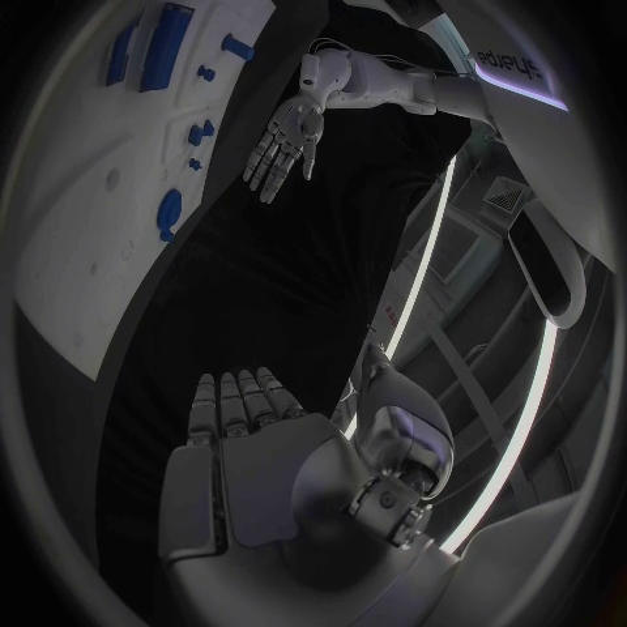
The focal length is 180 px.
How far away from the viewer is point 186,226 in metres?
0.358

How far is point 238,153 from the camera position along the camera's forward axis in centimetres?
46.6

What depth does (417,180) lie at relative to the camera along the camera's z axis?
106.6cm

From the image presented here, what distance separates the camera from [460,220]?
1781 mm

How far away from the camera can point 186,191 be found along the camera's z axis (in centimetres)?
26.9

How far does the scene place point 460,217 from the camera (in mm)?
1785

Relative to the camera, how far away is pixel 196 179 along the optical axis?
287 millimetres

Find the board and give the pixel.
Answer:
(92,196)
